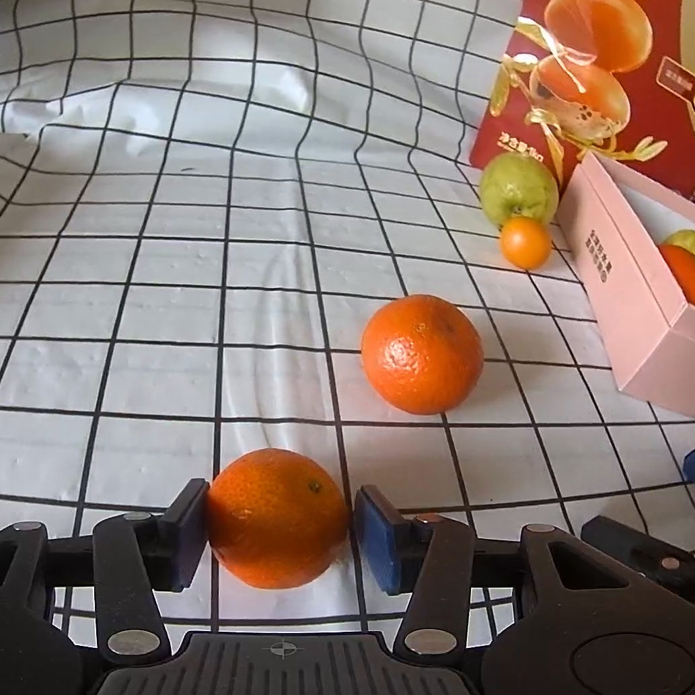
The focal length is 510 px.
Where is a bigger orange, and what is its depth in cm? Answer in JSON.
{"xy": [422, 354], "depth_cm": 17.5}
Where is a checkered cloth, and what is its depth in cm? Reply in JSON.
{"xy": [77, 307], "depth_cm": 22.0}
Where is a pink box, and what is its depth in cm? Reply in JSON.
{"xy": [683, 347], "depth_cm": 19.6}
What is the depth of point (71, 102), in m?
0.301
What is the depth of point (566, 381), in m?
0.230
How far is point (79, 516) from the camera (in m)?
0.157
